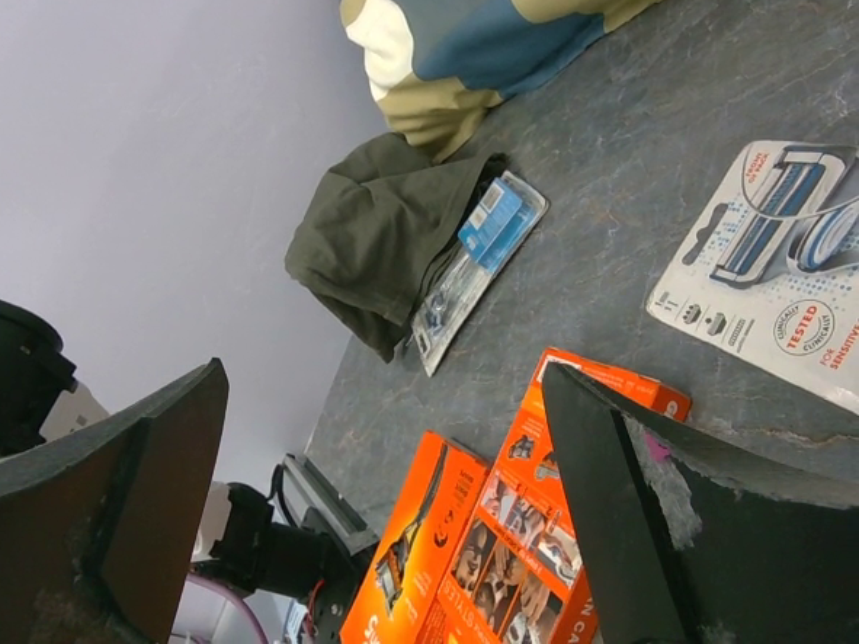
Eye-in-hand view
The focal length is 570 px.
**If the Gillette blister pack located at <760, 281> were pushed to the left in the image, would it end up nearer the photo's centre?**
Yes

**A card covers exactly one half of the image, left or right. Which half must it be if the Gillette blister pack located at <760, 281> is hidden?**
Right

